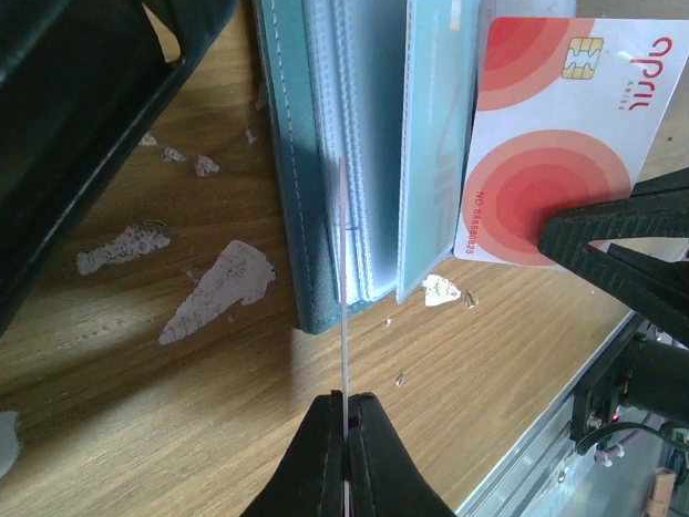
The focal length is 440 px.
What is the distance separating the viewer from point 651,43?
118 millimetres

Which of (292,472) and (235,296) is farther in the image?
(235,296)

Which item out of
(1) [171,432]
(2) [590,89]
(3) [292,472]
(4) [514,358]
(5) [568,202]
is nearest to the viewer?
(3) [292,472]

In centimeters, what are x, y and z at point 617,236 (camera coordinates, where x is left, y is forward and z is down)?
(-9.1, 14.3, -0.7)

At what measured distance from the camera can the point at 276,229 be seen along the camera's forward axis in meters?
0.119

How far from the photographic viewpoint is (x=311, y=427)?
7.6 cm

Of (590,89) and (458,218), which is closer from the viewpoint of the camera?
(590,89)

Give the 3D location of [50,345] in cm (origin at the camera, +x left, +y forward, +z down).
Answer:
(6.0, 8.7, 1.8)

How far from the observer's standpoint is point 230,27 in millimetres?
100

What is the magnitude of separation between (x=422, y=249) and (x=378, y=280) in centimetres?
1.7

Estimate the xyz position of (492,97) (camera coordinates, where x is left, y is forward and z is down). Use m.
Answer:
(-0.047, 0.139, -0.051)

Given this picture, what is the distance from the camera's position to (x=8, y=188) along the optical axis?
0.047 metres

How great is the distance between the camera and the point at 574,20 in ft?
0.398

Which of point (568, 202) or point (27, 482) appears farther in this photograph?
point (568, 202)

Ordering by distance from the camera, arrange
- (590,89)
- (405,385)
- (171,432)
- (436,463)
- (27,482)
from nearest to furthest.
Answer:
(27,482)
(171,432)
(590,89)
(405,385)
(436,463)

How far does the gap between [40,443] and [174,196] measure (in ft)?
0.193

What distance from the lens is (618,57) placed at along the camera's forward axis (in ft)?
0.401

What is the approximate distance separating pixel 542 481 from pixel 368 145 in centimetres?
31.6

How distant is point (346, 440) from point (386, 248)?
67 millimetres

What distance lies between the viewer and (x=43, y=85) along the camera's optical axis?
46mm

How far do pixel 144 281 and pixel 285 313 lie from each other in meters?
0.042

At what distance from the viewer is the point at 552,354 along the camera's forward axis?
0.932 ft

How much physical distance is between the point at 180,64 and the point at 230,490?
0.376 ft
